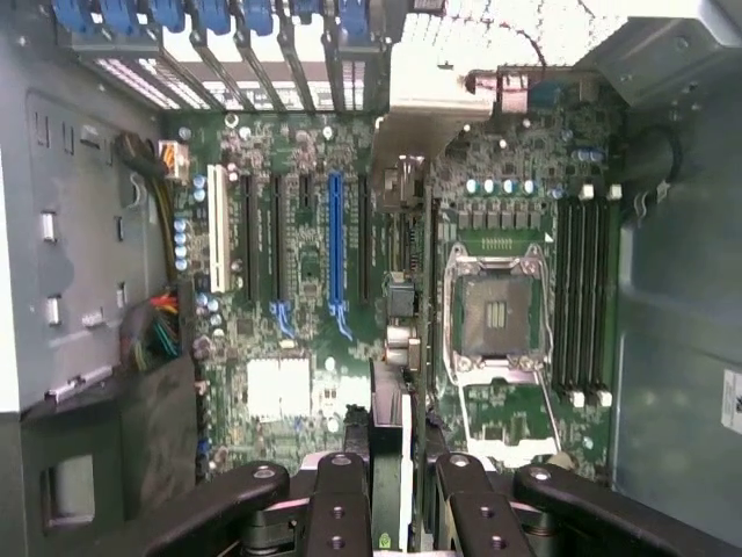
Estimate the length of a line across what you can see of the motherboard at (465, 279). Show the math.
Actual size ≈ 30.6 cm
Endpoints: (193, 278), (615, 281)
Size in the image = √((615 - 193)² + (281 - 278)²) = 422 px
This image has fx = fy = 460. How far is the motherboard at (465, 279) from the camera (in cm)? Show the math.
Depth = focal length · actual size / size in the image = 460 · 30.6 / 422 = 33.4 cm
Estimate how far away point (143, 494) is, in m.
0.241
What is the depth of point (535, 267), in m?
0.327
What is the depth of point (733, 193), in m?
0.229
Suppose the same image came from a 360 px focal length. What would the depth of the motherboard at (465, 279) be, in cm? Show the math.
Depth = focal length · actual size / size in the image = 360 · 30.6 / 422 = 26.1 cm
